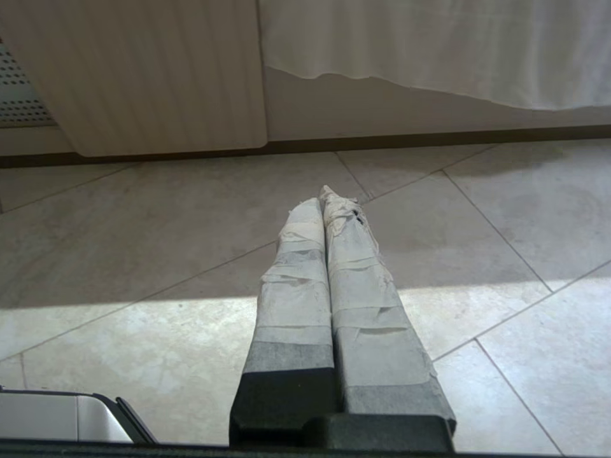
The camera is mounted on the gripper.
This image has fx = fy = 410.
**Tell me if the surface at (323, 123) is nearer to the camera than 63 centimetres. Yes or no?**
no

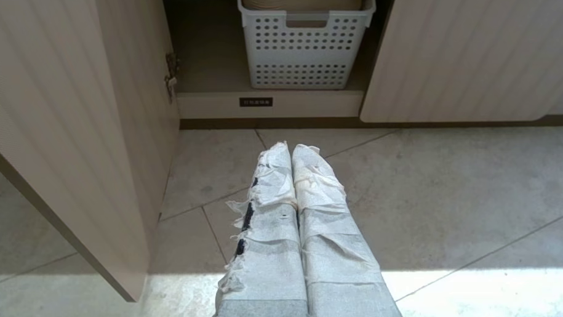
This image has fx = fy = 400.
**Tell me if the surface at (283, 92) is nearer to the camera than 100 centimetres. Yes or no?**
yes

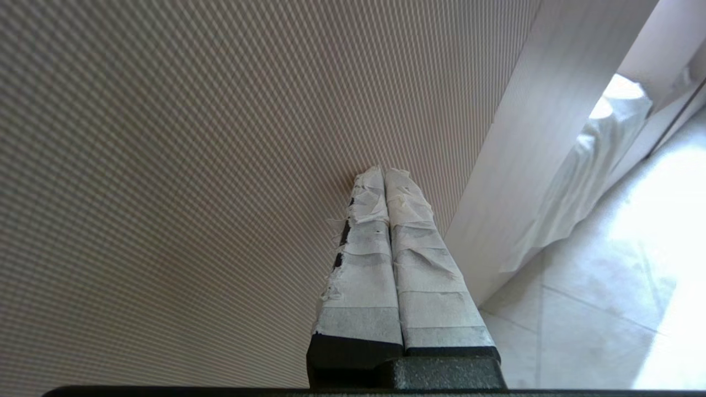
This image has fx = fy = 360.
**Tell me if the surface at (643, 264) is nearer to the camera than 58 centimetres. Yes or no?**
no

